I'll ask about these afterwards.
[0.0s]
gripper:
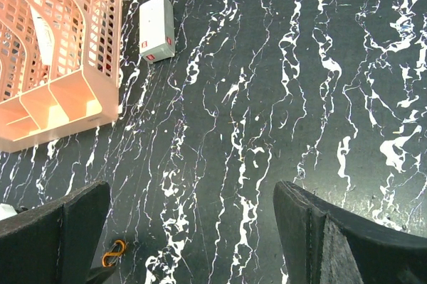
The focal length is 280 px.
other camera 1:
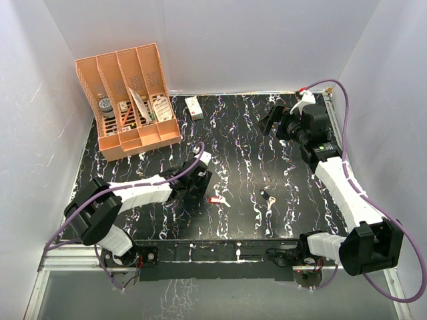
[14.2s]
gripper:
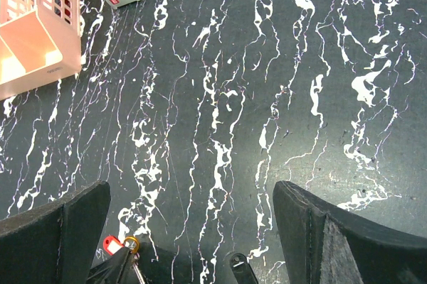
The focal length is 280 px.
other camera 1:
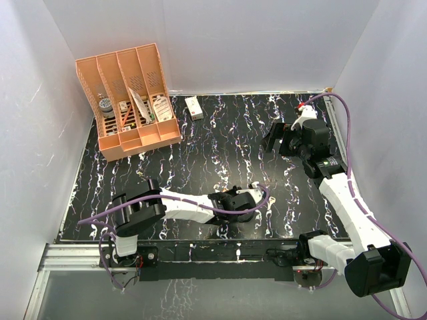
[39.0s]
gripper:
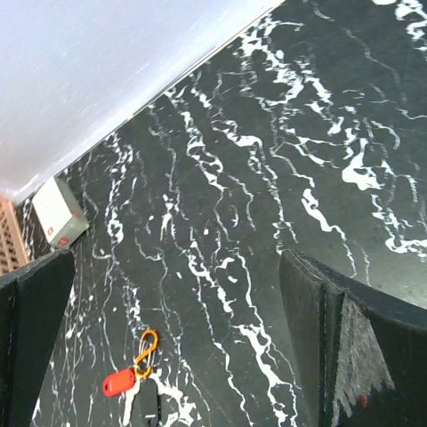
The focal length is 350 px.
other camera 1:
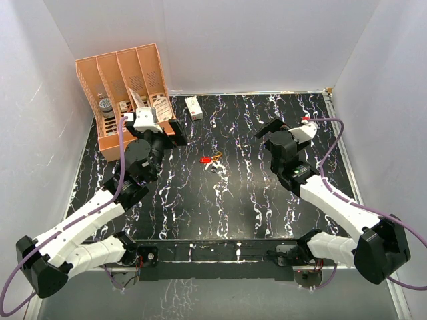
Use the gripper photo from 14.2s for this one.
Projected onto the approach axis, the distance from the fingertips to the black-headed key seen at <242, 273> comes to 20 millimetres.
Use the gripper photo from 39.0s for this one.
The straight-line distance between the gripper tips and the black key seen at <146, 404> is 293 millimetres.
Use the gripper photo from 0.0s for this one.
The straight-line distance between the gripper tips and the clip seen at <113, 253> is 358 millimetres.
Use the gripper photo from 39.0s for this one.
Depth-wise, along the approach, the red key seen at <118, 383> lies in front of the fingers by 26 millimetres.
